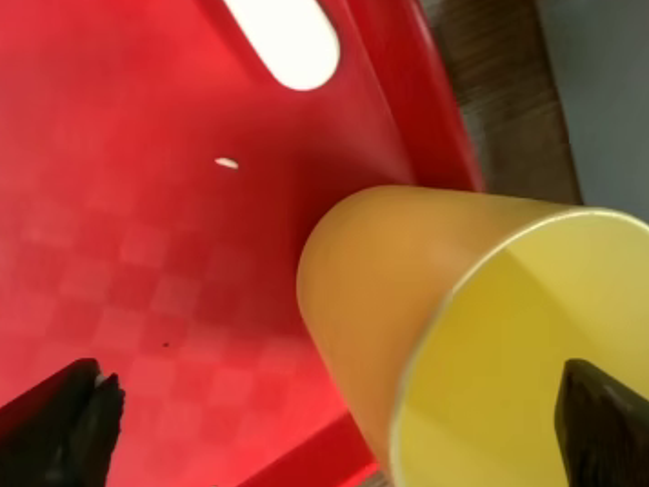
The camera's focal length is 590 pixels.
Question: fingers to the red tray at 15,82 how far
Answer: 112mm.

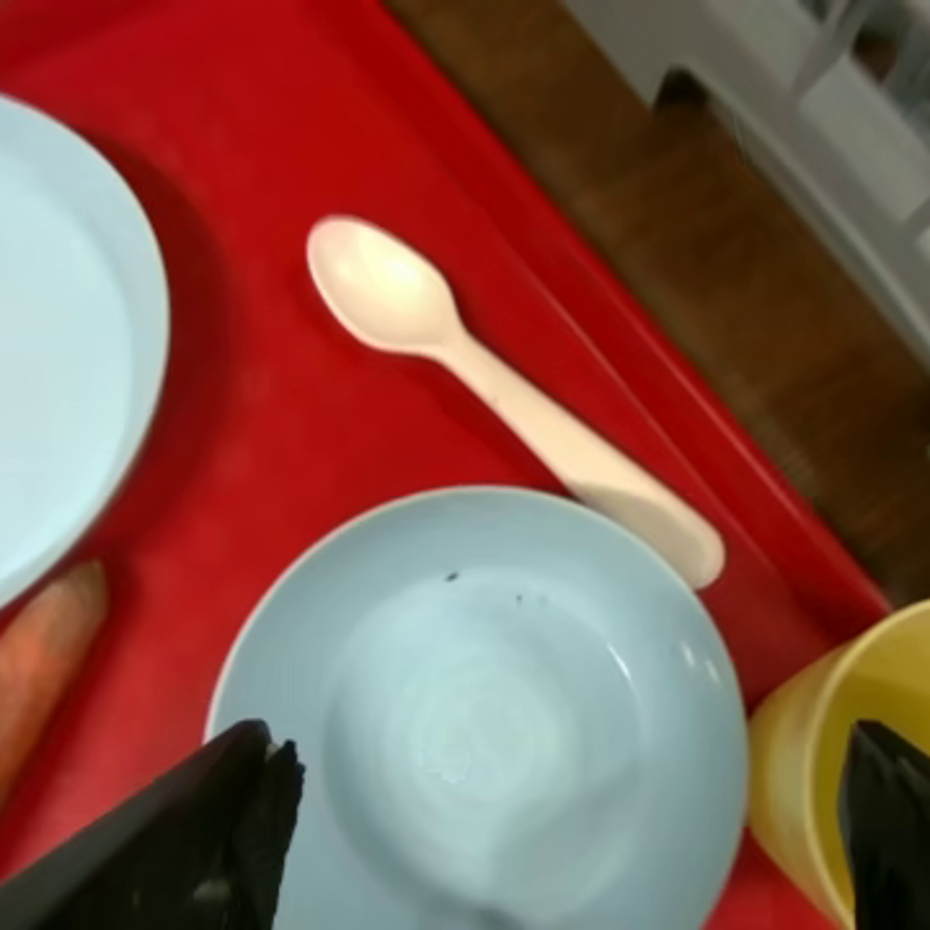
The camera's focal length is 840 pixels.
Question: fingers to the plate at 481,660 how far
Answer: 140mm.

